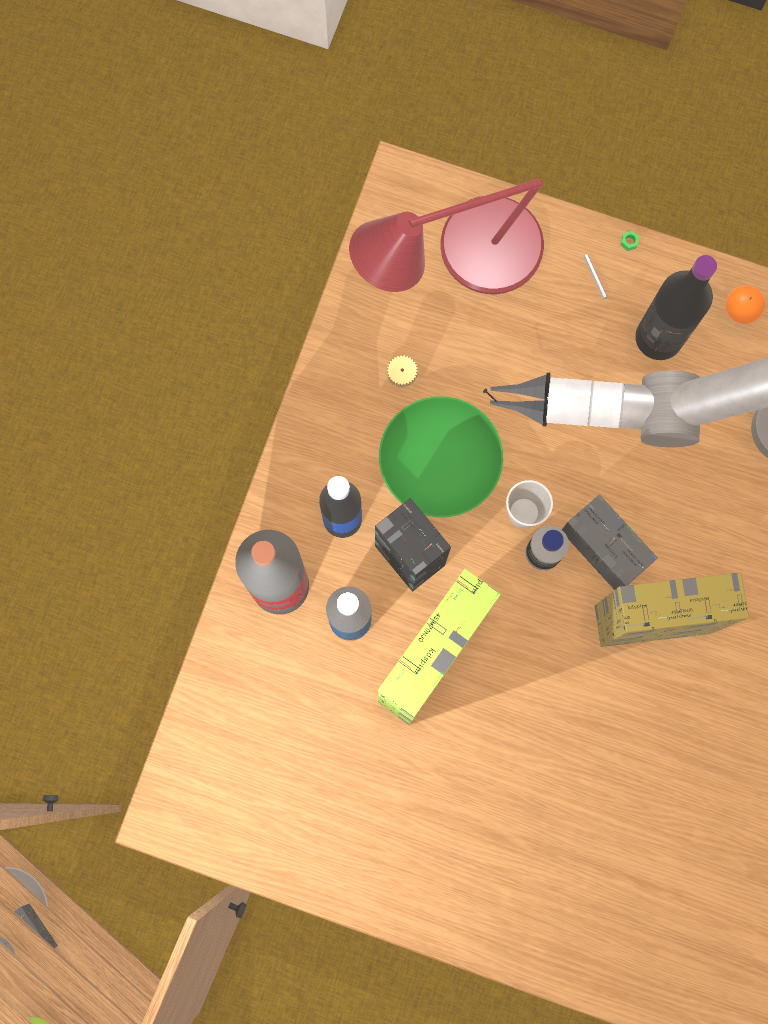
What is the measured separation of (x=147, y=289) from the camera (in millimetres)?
3007

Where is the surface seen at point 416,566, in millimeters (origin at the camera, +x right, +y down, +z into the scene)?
(45, 76, 1840)

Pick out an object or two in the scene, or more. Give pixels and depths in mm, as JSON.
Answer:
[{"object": "cup", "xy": [528, 504], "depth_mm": 2030}]

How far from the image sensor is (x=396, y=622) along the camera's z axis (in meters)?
1.998

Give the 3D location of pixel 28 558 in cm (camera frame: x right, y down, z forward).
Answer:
(-77.5, 10.1, 288.6)

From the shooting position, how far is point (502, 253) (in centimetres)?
209.4

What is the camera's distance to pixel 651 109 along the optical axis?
310.0 cm

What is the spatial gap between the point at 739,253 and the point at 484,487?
1336 millimetres

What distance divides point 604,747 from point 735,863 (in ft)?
0.820

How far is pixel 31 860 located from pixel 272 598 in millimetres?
1268

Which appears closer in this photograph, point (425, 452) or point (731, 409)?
point (731, 409)

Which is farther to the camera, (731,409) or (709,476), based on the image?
(709,476)

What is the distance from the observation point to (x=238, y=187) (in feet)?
10.026

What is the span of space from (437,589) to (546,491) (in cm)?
22.2

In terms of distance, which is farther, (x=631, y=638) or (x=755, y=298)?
(x=755, y=298)

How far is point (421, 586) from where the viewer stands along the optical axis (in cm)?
200.9

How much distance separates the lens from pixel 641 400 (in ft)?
6.279

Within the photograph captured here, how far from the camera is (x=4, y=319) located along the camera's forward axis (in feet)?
9.813
